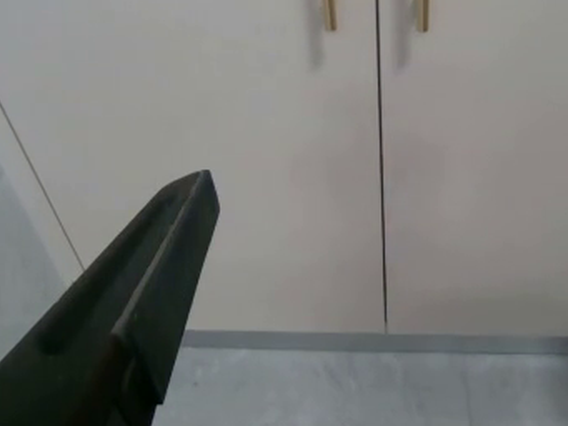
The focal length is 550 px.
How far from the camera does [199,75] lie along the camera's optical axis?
0.52 m

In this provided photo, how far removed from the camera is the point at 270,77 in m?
0.51

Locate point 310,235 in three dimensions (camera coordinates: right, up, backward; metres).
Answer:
(0.032, -0.025, -0.633)

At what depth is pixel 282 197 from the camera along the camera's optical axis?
603mm

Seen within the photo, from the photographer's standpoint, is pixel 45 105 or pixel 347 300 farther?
pixel 347 300

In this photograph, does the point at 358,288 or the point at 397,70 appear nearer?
the point at 397,70

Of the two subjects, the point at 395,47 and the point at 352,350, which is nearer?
the point at 395,47

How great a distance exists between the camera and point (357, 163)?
0.56 m

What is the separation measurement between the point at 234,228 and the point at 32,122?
22.4cm

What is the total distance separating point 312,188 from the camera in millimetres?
589

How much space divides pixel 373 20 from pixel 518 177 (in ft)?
0.72

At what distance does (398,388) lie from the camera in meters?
0.79

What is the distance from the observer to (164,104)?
0.55 meters

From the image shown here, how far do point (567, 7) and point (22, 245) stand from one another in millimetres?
616

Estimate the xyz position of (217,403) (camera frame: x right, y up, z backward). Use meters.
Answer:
(-0.093, -0.275, -0.822)

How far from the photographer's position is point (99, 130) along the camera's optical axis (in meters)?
0.58

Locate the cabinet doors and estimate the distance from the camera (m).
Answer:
[548, 153], 0.511 m

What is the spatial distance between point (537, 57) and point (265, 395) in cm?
59.8
